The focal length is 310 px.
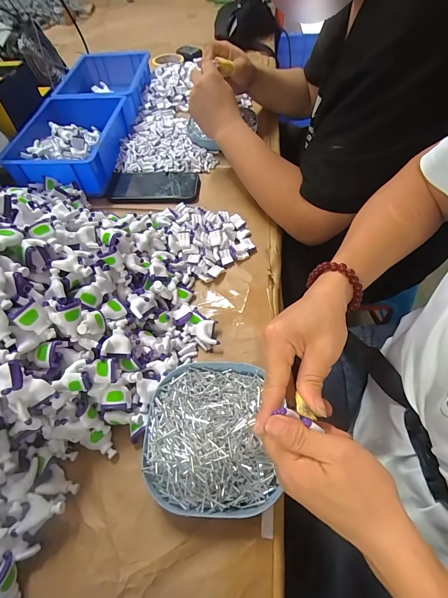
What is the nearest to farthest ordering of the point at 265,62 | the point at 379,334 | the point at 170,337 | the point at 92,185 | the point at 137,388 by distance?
the point at 137,388 < the point at 170,337 < the point at 379,334 < the point at 92,185 < the point at 265,62

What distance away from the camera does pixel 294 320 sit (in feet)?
0.808

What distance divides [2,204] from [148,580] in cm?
43.1

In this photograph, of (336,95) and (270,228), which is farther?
(270,228)

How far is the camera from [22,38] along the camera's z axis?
844 mm

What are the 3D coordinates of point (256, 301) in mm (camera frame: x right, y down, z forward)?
(45, 4, 436)

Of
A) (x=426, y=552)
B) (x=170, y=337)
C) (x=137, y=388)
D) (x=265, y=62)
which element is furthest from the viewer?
(x=265, y=62)

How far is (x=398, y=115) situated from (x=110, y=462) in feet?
1.665

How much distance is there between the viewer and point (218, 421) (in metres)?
0.310

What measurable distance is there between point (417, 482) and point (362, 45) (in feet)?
1.563

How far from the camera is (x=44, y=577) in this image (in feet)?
0.945

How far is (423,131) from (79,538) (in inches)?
22.72

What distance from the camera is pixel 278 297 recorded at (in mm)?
450

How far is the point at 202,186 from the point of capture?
58.7cm

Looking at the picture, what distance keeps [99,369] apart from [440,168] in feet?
1.177

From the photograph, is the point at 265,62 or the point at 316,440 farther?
the point at 265,62

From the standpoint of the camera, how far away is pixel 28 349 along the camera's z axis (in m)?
0.304

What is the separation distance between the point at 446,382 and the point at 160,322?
298 mm

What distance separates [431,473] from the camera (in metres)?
0.274

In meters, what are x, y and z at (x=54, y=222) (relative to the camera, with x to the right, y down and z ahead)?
(-0.213, -0.096, 0.394)

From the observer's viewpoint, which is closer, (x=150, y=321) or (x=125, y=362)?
(x=125, y=362)

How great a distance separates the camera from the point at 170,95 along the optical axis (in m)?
0.792

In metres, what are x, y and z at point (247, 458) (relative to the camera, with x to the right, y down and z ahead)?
(0.022, 0.149, 0.293)
